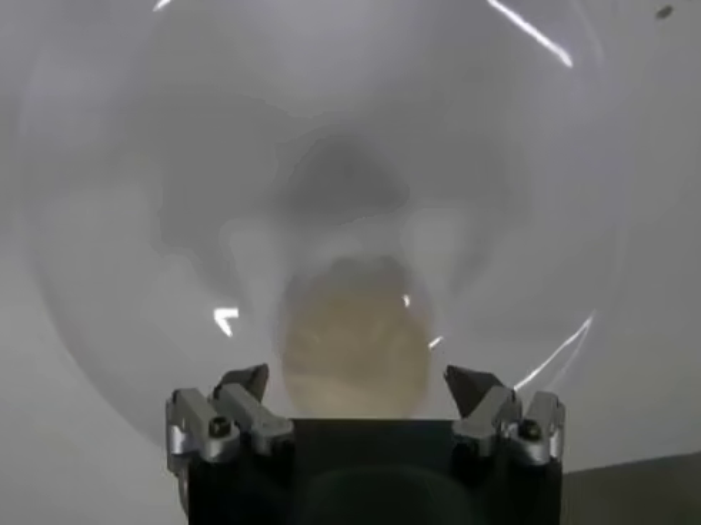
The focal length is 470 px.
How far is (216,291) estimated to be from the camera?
0.854 feet

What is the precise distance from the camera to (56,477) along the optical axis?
26.2 cm

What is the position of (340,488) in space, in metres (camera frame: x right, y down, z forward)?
(-0.003, 0.064, 0.131)

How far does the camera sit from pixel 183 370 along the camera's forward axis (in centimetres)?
26.2

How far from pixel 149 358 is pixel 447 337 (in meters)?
0.172

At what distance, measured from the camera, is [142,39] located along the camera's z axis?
23.8 cm

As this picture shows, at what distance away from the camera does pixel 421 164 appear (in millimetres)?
265

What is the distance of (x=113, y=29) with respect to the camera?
0.235m

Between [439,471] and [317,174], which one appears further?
[317,174]

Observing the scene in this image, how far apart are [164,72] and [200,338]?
5.72 inches

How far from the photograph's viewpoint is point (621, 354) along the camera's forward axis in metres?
0.291

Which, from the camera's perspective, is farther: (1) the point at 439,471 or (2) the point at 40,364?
(2) the point at 40,364

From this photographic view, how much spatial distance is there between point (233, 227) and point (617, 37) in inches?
9.63

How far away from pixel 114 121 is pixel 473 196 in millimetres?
200

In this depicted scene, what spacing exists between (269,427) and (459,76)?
211 millimetres

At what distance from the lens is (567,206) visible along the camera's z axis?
27.7cm

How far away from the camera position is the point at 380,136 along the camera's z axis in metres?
0.261

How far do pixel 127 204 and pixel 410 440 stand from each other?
191 mm

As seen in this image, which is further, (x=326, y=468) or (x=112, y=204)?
(x=112, y=204)

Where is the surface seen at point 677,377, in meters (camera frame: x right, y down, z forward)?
(0.205, 0.072, 0.297)

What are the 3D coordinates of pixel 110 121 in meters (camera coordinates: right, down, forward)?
(-0.126, -0.074, 0.241)
